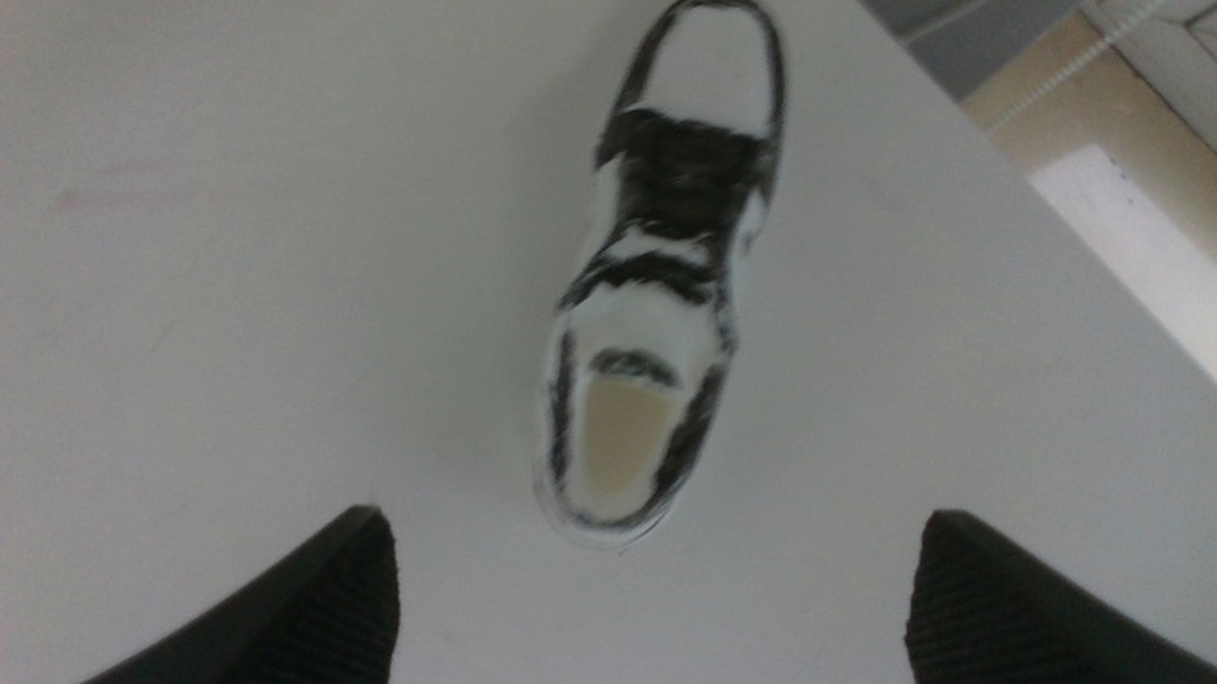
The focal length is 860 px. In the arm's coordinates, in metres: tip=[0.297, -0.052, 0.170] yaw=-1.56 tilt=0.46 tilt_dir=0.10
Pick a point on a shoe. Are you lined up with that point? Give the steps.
Shoe: pixel (691, 139)
Spot straight below the gripper: (648, 515)
Gap right in the image: about 0.012 m
Gap up in the image: about 0.099 m
Image right, in the arm's axes = (cos(yaw), sin(yaw)) = (cos(-1.56), sin(-1.56)) = (0.011, -1.000)
Image up, in the arm's axes = (-sin(yaw), cos(yaw)) = (1.000, 0.011)
Move = gap right * image right + gap up * image up = 0.012 * (0.011, -1.000) + 0.099 * (1.000, 0.011) = (0.099, -0.011) m
Target = tip + move = (0.297, -0.052) + (0.099, -0.011) = (0.396, -0.063) m
Length of the move = sqrt(0.099^2 + (-0.011)^2) = 0.100 m
Lined up (within 0.02 m)? 0.100 >= 0.02, so no
